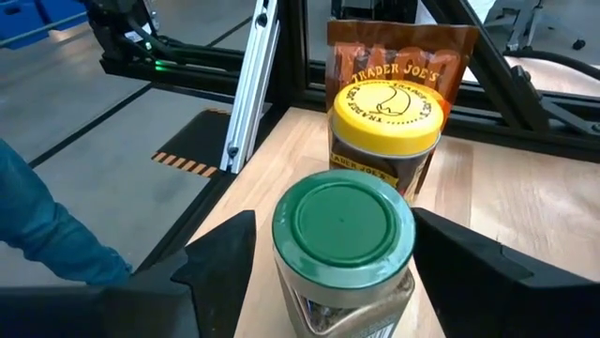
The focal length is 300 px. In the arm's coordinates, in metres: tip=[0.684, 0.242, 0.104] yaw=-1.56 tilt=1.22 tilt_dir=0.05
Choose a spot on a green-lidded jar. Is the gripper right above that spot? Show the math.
Green-lidded jar: at (342, 234)
Where the gripper would land: (331, 221)
Offset right in the picture ≈ 0.003 m
Offset up in the picture ≈ -0.014 m
Picture right, in the arm's axes = (cos(yaw), sin(yaw)) = (cos(-1.56), sin(-1.56)) = (0.011, -1.000)
Picture up, in the arm's axes = (-sin(yaw), cos(yaw)) = (1.000, 0.011)
Move = offset right × picture right + offset up × picture up = 0.003 × (0.011, -1.000) + (-0.014) × (1.000, 0.011) = (-0.014, -0.003) m
Target = tip + move = (0.684, 0.242) + (-0.014, -0.003) = (0.670, 0.239) m
Distance to move = √((-0.014)² + (-0.003)²) = 0.014 m
Lined up (within 0.02 m)? 0.014 < 0.02, so yes
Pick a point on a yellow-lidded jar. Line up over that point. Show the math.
Yellow-lidded jar: at (386, 118)
Where the gripper would land: (331, 221)
Offset right in the picture ≈ 0.025 m
Offset up in the picture ≈ 0.039 m
Picture right, in the arm's axes = (cos(yaw), sin(yaw)) = (cos(-1.56), sin(-1.56)) = (0.011, -1.000)
Picture up, in the arm's axes = (-sin(yaw), cos(yaw)) = (1.000, 0.011)
Move = offset right × picture right + offset up × picture up = 0.025 × (0.011, -1.000) + 0.039 × (1.000, 0.011) = (0.039, -0.025) m
Target = tip + move = (0.684, 0.242) + (0.039, -0.025) = (0.723, 0.217) m
Distance to move = √(0.039² + (-0.025)²) = 0.046 m
Lined up before moving (within 0.02 m)? 0.046 ≥ 0.02, so no
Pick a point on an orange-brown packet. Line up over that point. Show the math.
Orange-brown packet: at (401, 52)
Where the gripper would land: (331, 221)
Offset right in the picture ≈ 0.047 m
Offset up in the picture ≈ 0.103 m
Picture right, in the arm's axes = (cos(yaw), sin(yaw)) = (cos(-1.56), sin(-1.56)) = (0.011, -1.000)
Picture up, in the arm's axes = (-sin(yaw), cos(yaw)) = (1.000, 0.011)
Move = offset right × picture right + offset up × picture up = 0.047 × (0.011, -1.000) + 0.103 × (1.000, 0.011) = (0.104, -0.046) m
Target = tip + move = (0.684, 0.242) + (0.104, -0.046) = (0.788, 0.196) m
Distance to move = √(0.104² + (-0.046)²) = 0.114 m
Lined up before moving (within 0.02 m)? 0.114 ≥ 0.02, so no
